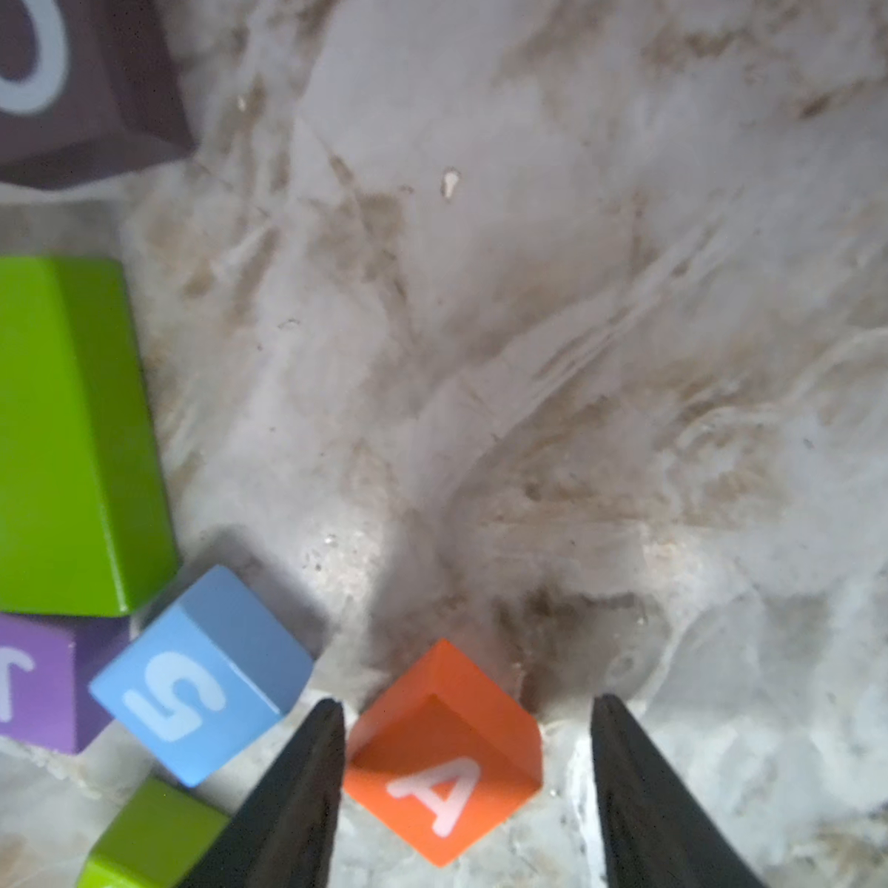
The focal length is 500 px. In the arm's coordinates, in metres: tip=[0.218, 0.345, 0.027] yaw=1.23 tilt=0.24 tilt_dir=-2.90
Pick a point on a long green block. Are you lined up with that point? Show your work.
Long green block: pixel (39, 431)
Where the gripper would land: (472, 726)
Offset right in the image ≈ -0.074 m
Offset up in the image ≈ 0.052 m
Image right, in the arm's axes = (cos(yaw), sin(yaw)) = (cos(1.23), sin(1.23)) = (0.334, 0.942)
Image up, in the arm's axes = (-sin(yaw), cos(yaw)) = (-0.942, 0.334)
Move = offset right × image right + offset up × image up = -0.074 × (0.334, 0.942) + 0.052 × (-0.942, 0.334) = (-0.074, -0.052) m
Target = tip + move = (0.218, 0.345) + (-0.074, -0.052) = (0.144, 0.293) m
Length of the move = √((-0.074)² + (-0.052)²) = 0.090 m
Lined up (within 0.02 m)? 0.090 ≥ 0.02, so no
